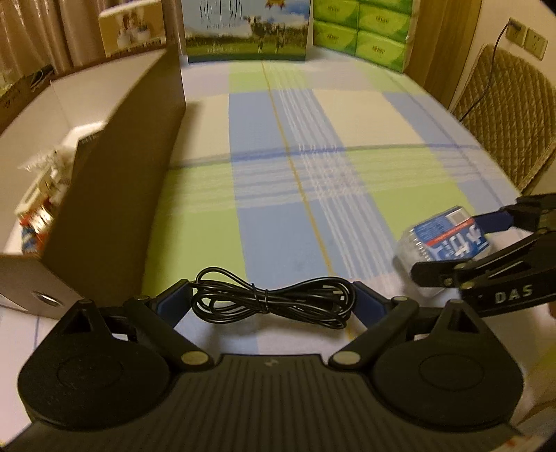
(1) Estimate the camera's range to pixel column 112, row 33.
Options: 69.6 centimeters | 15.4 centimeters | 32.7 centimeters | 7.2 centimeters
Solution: 32.7 centimeters
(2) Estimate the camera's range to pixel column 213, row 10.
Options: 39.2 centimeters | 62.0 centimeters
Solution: 39.2 centimeters
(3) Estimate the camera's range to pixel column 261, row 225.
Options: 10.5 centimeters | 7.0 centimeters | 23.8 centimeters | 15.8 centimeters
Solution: 23.8 centimeters
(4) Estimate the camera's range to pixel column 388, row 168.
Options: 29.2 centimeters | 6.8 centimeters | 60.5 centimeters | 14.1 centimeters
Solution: 29.2 centimeters
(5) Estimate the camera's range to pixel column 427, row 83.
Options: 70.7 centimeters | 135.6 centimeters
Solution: 70.7 centimeters
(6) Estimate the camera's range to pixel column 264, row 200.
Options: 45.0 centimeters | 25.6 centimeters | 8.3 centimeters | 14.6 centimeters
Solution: 25.6 centimeters
